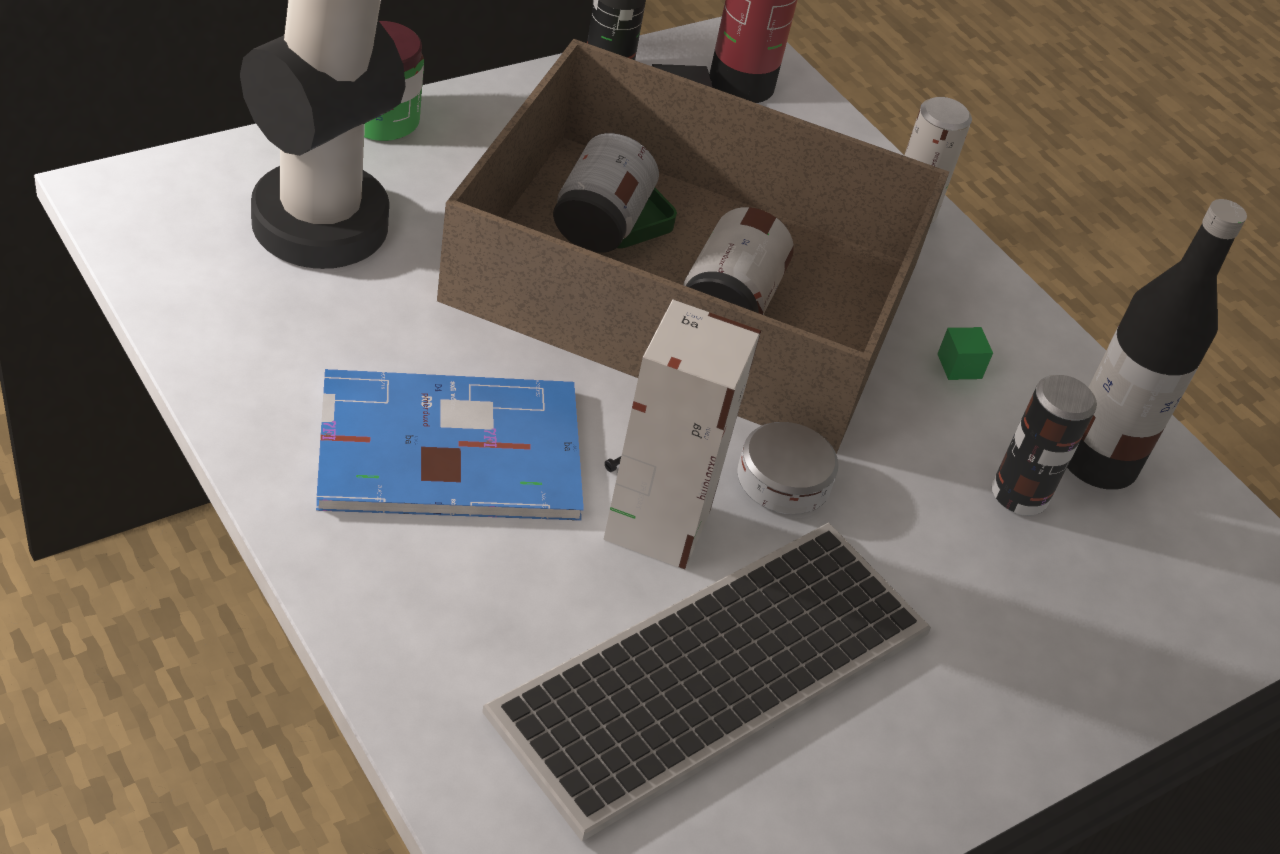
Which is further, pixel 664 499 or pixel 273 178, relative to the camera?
pixel 273 178

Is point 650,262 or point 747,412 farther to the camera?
point 650,262

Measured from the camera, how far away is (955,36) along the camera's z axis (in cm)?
367.7

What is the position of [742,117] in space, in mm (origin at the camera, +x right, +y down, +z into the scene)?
(102, -309, 1694)

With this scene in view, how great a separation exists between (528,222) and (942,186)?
16.03 inches

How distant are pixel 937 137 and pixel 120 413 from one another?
3.852ft

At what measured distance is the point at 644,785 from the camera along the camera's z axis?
1256 millimetres

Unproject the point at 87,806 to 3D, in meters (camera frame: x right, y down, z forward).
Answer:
(-0.695, 0.477, 2.135)

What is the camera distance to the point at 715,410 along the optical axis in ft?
4.21

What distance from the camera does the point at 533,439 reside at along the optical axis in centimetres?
147.5

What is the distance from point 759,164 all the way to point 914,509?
42.1cm

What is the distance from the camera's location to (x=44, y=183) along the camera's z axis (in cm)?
162.5

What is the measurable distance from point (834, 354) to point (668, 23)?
7.289ft

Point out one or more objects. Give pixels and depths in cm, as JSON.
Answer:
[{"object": "cube", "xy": [965, 353], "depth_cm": 160.7}, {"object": "keyboard", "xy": [702, 678], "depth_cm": 132.6}]

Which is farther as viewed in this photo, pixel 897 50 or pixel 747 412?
pixel 897 50

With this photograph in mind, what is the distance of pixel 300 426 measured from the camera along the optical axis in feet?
4.80

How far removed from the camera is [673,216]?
1.70 m

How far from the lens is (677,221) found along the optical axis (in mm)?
1726
